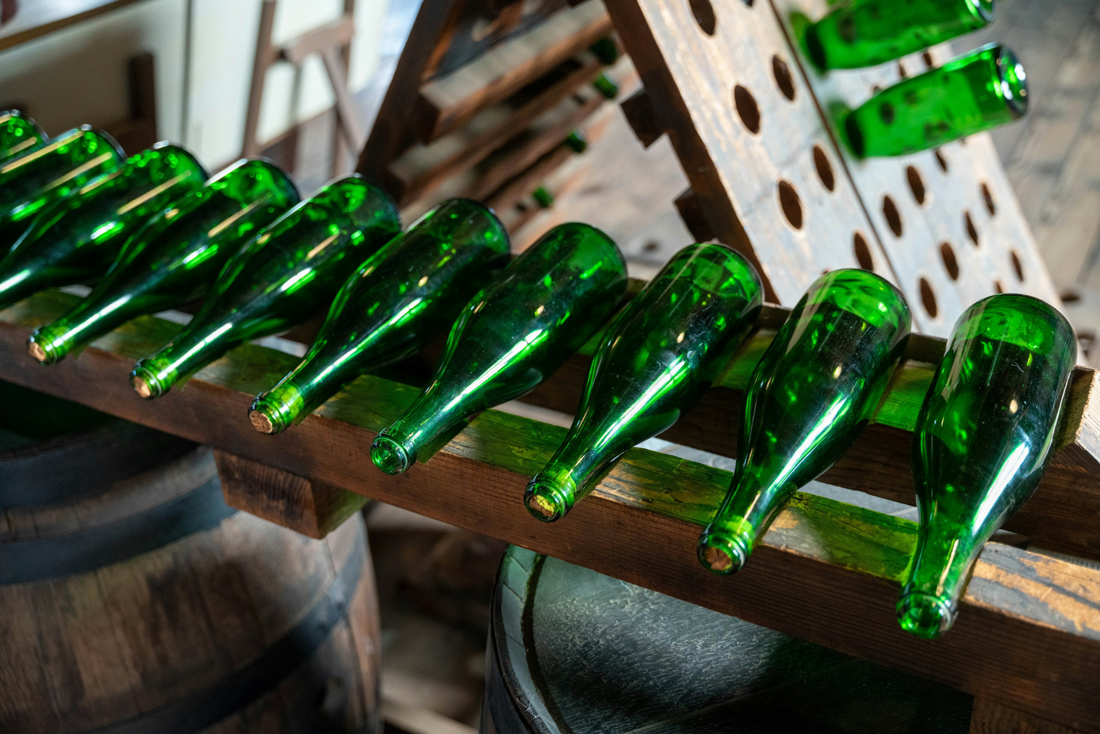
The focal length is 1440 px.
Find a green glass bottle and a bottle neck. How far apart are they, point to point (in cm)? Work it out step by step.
Green glass bottle: at (980, 442), depth ≈ 91.2 cm
Bottle neck: at (937, 577), depth ≈ 86.5 cm
Offset across the image ≈ 8.8 cm
Depth offset = 91.2 - 86.5 = 4.7 cm
Straight-line distance = sqrt(offset across the image^2 + depth offset^2) = sqrt(8.8^2 + 4.7^2) = 10.0 cm
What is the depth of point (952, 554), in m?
0.88
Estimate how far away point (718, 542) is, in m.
0.88
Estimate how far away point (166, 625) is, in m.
1.29
